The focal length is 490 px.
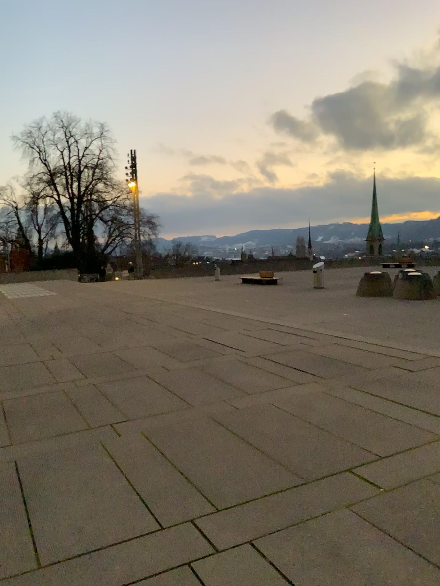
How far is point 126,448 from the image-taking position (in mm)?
4363

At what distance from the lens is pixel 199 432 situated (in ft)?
15.2

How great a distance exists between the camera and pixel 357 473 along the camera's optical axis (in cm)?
367

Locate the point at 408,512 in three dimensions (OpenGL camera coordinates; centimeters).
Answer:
(121, -145, -312)

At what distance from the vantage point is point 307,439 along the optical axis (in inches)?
170

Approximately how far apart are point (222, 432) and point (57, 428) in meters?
1.68

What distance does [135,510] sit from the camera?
10.9 ft

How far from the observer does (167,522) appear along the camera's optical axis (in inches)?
124

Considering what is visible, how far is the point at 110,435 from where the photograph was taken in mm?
4691

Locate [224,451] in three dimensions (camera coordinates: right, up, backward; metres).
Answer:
(0.05, -1.42, -4.20)

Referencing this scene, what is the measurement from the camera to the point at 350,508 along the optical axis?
3.20 meters

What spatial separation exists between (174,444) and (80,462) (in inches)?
32.4

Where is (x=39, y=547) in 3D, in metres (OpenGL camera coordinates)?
(-1.08, -1.56, -2.92)

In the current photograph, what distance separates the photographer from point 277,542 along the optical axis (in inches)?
113
